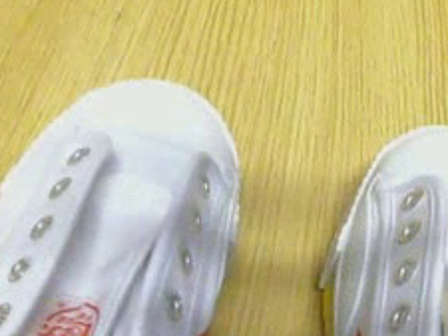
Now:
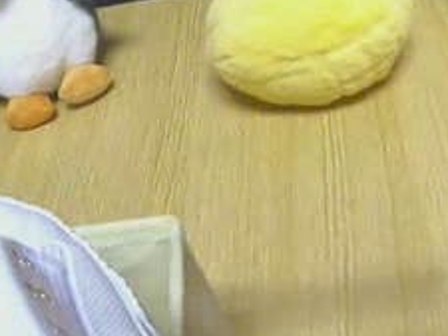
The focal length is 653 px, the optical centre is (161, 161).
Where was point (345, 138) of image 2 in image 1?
out of view
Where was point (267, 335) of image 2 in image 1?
out of view
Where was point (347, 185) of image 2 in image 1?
out of view
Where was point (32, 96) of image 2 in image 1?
out of view
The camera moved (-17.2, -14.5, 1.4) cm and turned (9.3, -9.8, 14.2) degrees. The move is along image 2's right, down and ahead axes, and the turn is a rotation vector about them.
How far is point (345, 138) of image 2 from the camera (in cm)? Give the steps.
In image 1: out of view, so can't triangulate
Depth ≈ 49.3 cm
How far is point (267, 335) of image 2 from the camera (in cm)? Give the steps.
In image 1: out of view, so can't triangulate
Depth ≈ 39.3 cm
